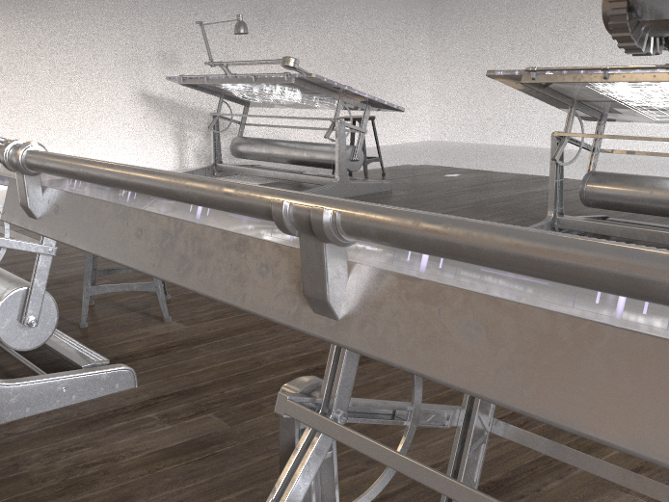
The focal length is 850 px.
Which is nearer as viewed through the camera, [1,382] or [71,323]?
[1,382]

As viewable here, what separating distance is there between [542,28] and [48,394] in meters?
7.75

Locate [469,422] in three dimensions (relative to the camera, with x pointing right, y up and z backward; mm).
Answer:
(190, -241, -1225)

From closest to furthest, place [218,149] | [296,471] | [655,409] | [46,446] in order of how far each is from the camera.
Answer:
[655,409]
[296,471]
[46,446]
[218,149]

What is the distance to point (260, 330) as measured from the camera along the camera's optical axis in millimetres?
3212

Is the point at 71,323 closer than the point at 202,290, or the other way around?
the point at 202,290

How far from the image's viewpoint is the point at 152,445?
2.25 m

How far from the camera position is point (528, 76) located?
13.6 ft

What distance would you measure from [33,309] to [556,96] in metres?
2.94

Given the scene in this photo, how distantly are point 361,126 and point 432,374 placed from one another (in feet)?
20.1

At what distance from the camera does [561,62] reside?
29.4 feet

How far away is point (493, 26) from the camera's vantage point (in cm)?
953

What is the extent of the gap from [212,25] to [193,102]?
0.79m

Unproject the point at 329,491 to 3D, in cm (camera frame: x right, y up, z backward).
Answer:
(-1, -32, -115)

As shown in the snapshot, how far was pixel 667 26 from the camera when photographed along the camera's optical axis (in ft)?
0.62

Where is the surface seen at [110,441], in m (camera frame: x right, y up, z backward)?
(-0.60, -0.51, -2.27)

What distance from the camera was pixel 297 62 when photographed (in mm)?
5717

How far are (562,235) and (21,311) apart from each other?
2.41m

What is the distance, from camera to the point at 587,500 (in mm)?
1958

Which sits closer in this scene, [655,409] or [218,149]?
[655,409]

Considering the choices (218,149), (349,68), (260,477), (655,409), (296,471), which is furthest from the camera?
(349,68)

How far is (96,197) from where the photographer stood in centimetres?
60

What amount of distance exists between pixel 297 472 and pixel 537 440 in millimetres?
358
